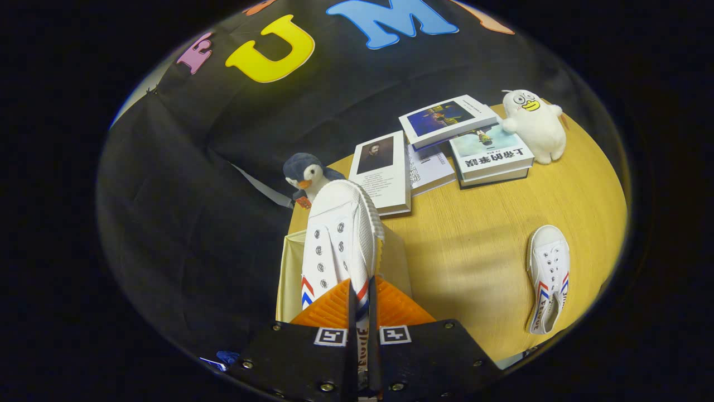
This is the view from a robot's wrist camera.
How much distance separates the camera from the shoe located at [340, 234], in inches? 5.8 inches
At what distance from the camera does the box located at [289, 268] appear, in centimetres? 31.3 centimetres
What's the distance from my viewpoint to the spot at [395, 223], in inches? 17.1 inches
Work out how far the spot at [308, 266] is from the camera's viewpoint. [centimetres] 16.0 centimetres
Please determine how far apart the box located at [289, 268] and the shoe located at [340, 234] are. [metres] 0.232 metres
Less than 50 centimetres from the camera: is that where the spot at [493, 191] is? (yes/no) yes
